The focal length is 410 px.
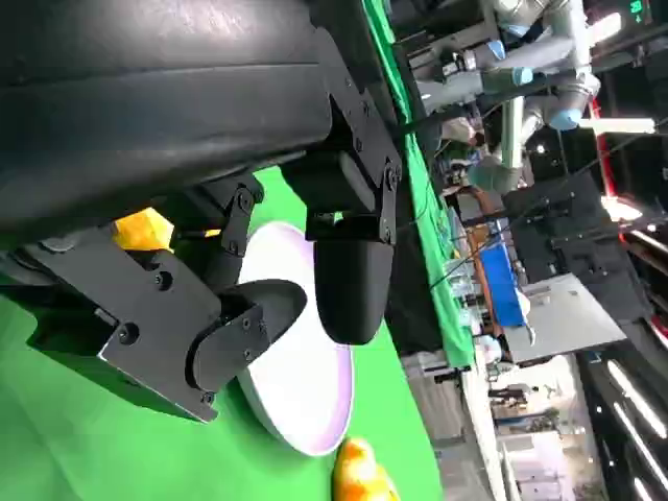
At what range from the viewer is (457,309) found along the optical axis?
3.787ft

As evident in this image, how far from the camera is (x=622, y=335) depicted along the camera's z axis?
4.245ft

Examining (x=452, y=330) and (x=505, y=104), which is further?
(x=505, y=104)

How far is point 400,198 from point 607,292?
1.76 m

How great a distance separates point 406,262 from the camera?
1099 millimetres

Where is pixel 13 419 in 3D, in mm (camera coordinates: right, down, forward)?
(-120, 62, 149)

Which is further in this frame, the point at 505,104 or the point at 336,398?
the point at 505,104

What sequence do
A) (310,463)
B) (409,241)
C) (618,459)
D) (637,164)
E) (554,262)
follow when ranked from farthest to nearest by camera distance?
(637,164) → (618,459) → (554,262) → (409,241) → (310,463)

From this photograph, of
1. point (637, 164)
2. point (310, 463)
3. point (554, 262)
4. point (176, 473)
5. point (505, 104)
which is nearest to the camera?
point (176, 473)

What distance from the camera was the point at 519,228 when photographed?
246.5 cm

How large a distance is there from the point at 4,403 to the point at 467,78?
5.508 feet

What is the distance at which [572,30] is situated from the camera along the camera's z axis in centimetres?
162.1

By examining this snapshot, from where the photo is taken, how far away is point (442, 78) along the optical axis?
1.60m

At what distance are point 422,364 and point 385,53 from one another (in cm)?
86.8

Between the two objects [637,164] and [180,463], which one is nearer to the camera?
[180,463]

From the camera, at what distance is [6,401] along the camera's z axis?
5.88 inches

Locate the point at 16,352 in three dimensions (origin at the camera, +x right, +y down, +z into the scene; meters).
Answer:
(-0.125, 0.039, 0.156)

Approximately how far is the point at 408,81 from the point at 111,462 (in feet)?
4.14

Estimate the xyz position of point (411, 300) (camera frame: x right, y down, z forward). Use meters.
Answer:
(0.196, 0.132, 1.125)

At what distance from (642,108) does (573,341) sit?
5.76 m

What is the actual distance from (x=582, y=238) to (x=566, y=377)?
327.3 centimetres

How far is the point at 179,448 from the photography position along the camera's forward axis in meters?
0.22

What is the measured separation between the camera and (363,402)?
0.51m
